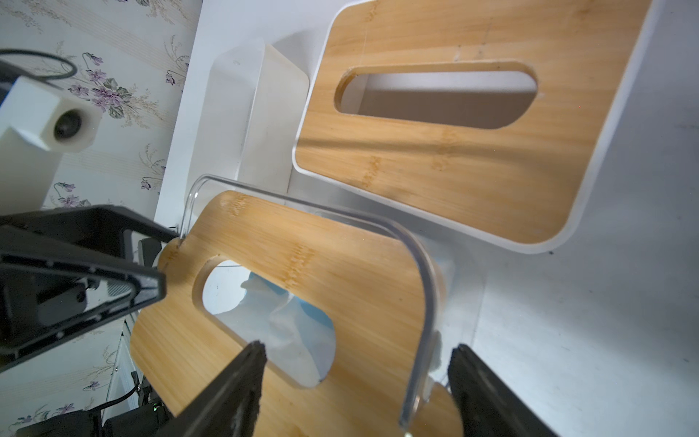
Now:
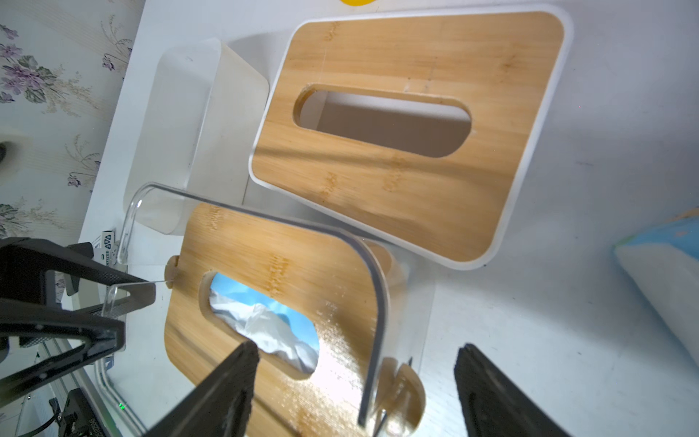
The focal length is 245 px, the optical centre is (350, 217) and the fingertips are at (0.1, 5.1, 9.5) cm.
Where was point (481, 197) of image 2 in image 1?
[552, 168]
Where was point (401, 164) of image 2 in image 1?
[452, 140]
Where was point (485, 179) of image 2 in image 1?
[557, 147]
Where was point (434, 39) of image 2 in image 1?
[488, 1]
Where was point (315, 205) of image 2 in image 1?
[358, 190]
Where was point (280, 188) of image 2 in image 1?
[323, 175]
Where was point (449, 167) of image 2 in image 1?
[511, 138]
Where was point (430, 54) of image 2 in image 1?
[483, 15]
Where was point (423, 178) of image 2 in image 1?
[478, 152]
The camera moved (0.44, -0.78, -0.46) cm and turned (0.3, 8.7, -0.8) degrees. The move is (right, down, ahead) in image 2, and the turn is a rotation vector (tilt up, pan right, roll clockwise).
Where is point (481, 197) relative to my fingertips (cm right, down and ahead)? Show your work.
In image 1: (552, 168)
Lens distortion: small
Without the rotation = (552, 168) rotated by (-0.3, -8.7, 0.8) degrees = (496, 177)
Shift in y = 177 - 197 = -20 px
Pixels from centre = 177 - 217 = -40 px
Depth = (focal length × move down - pixels from centre × move ahead) / shift = (245 × (-0.78) - (-40) × (-0.46)) / (-20) = (-191.1 - 18.4) / (-20) = -209.5 / (-20) = 10.5 cm
Right of the camera = (x - centre x) × depth / focal length = (481 - 350) × 10.5 / 245 = 5.6 cm
Down from the camera = (y - centre y) × depth / focal length = (197 - 217) × 10.5 / 245 = -0.9 cm
Offset = (right, down, depth) - fingertips = (5.6, -0.9, 10.5) - (0.1, 5.1, 9.5) = (5.5, -6.0, 1.0) cm
Would the fingertips close on that exact spot? no
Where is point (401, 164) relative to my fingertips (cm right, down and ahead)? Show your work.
In image 1: (452, 140)
Lens distortion: small
Without the rotation = (452, 140) rotated by (-0.3, -8.7, 0.8) degrees = (412, 146)
Shift in y = 146 - 164 = -18 px
Pixels from centre = 146 - 217 = -71 px
Depth = (focal length × move down - pixels from centre × move ahead) / shift = (245 × (-0.78) - (-71) × (-0.46)) / (-18) = (-191.1 - 32.66) / (-18) = -223.76 / (-18) = 12.4 cm
Right of the camera ≈ 2.5 cm
Down from the camera ≈ -2.5 cm
Offset = (right, down, depth) - fingertips = (2.5, -2.5, 12.4) - (0.1, 5.1, 9.5) = (2.4, -7.6, 2.9) cm
Would the fingertips close on that exact spot? no
